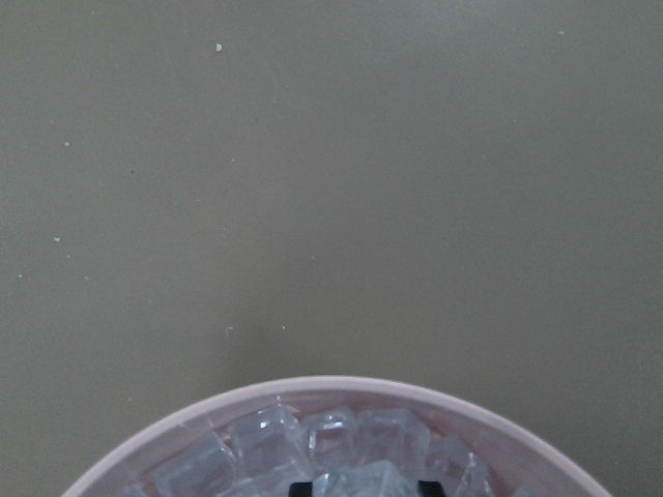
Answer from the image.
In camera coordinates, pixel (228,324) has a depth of 230 mm.
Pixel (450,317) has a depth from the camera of 227 mm.
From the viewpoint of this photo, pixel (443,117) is 242 mm away.
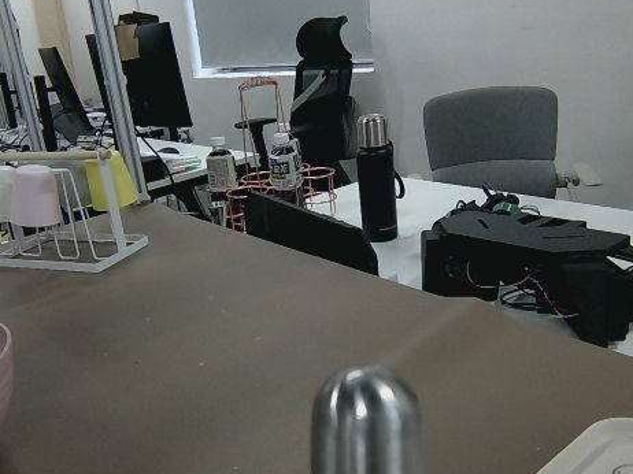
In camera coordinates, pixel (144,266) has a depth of 970 mm.
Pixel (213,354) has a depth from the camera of 682 mm.
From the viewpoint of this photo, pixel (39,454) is 545 mm away.
